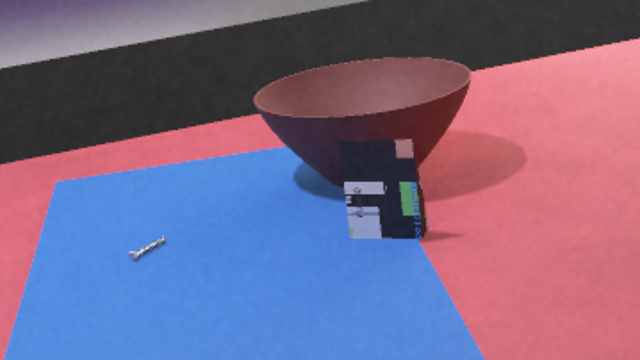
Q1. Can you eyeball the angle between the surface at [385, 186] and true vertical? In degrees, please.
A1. 0 deg.

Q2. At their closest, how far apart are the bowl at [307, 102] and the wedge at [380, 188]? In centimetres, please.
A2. 4.6 centimeters.

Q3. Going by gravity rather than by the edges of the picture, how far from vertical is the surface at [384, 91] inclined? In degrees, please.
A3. 32 deg.

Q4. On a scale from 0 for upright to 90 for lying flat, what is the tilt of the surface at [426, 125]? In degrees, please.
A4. 31 deg.

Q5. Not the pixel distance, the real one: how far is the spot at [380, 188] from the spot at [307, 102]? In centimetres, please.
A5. 18.9 centimeters.

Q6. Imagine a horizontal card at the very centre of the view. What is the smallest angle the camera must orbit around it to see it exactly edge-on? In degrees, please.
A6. 18 deg.

